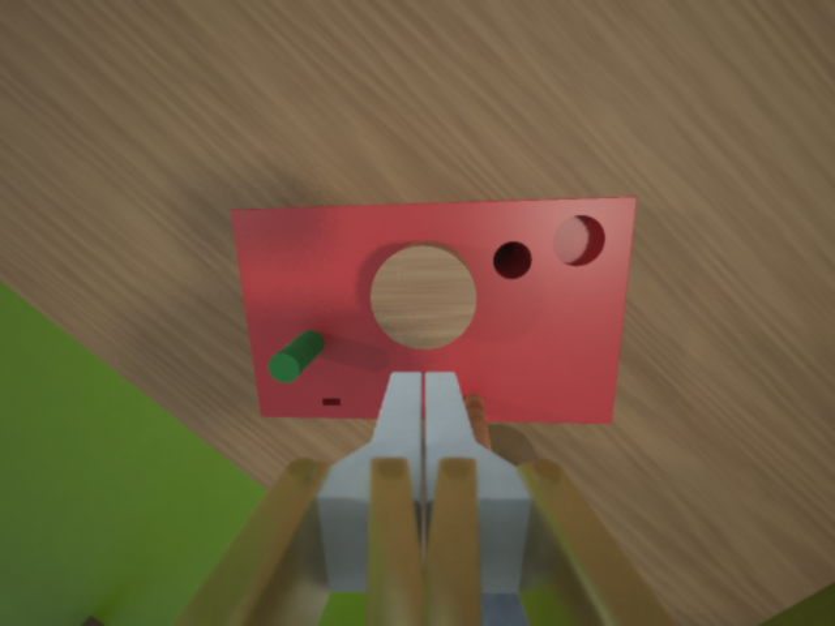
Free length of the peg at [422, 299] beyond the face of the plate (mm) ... 33 millimeters
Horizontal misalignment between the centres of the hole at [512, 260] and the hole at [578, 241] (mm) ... 32 millimeters
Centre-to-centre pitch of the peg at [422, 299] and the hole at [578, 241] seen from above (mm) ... 76 millimeters
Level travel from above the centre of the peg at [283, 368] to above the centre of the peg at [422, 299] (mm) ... 72 millimeters
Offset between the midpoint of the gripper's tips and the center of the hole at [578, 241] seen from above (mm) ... 78 millimeters
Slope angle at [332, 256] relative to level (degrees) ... 0°
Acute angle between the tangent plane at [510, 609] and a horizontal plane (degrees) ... 83°
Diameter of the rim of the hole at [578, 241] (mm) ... 24 millimeters
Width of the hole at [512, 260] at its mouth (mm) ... 19 millimeters
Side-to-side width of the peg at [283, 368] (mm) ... 15 millimeters
